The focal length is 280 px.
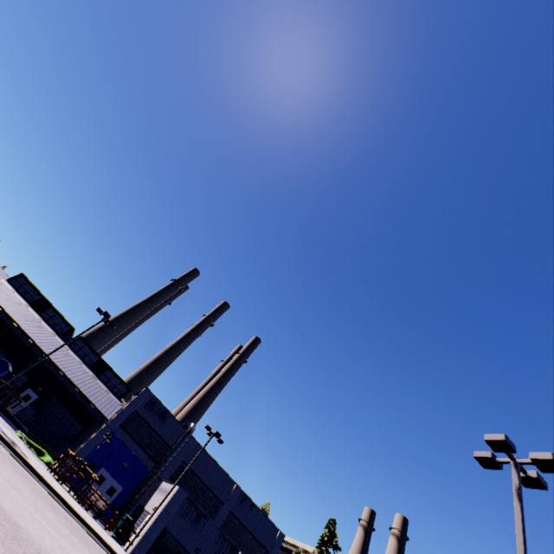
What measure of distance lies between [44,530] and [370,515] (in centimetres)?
6733

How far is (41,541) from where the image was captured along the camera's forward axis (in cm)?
929

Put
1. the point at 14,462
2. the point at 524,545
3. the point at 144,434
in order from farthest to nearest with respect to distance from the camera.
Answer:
the point at 144,434, the point at 14,462, the point at 524,545

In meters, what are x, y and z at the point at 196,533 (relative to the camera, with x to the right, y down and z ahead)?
(-6.82, 21.61, 23.33)

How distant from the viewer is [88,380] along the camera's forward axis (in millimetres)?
34188

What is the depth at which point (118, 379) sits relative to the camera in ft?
133

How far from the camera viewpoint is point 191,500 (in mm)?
24125

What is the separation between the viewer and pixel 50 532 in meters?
10.9

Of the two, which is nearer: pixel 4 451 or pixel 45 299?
pixel 4 451

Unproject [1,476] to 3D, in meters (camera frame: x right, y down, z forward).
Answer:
(-11.34, 8.20, 11.39)

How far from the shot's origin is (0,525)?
768 centimetres

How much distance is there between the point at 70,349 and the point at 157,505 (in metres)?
24.9

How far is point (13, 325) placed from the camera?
34.3 m

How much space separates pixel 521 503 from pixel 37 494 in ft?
68.7

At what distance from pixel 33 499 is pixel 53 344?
86.3 ft

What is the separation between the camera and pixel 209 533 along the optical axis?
2384 centimetres

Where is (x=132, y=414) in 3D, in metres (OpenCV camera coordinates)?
(-16.22, 15.44, 31.17)

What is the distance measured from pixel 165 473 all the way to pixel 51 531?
22336 mm

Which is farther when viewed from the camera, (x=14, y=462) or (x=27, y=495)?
(x=14, y=462)

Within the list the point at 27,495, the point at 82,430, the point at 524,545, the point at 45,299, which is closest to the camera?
the point at 524,545

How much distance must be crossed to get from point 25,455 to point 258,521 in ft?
89.8

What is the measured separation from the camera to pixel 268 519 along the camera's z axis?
111 feet

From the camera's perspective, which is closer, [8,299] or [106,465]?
[106,465]
